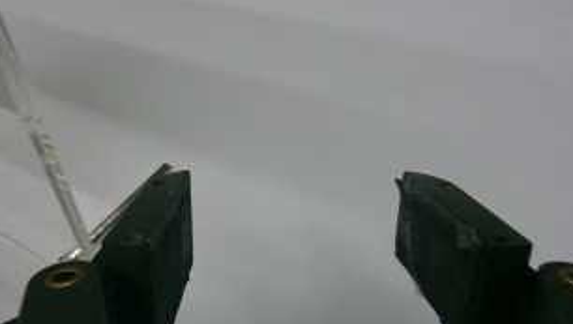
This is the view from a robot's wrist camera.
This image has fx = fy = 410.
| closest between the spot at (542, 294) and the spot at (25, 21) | spot at (542, 294) |
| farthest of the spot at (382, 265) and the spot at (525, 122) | spot at (525, 122) |
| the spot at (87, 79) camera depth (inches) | 10.6 |
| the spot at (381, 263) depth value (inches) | 6.8 |
